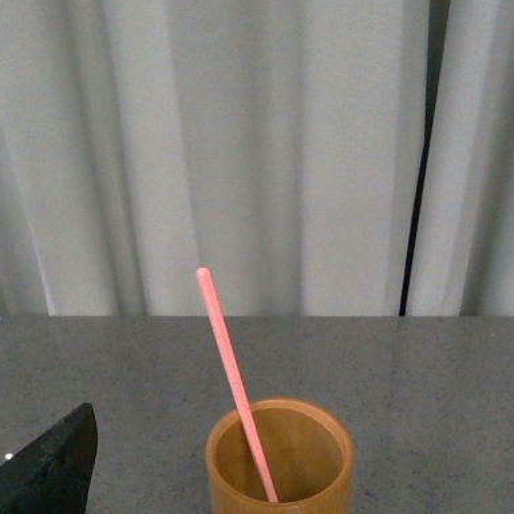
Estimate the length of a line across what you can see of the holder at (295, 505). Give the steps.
Real span ≈ 7.5 cm
Edge pixels: (212, 505), (350, 505)
Apparent span = 350 - 212 = 138 px
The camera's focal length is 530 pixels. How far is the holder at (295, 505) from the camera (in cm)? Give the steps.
Distance = focal length · real span / apparent span = 530 · 7.5 / 138 = 28.8 cm
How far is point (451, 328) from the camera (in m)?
0.632
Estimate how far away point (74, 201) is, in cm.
59.4
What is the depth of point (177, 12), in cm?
48.3
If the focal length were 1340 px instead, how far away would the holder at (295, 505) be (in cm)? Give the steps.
Distance = focal length · real span / apparent span = 1340 · 7.5 / 138 = 72.8 cm
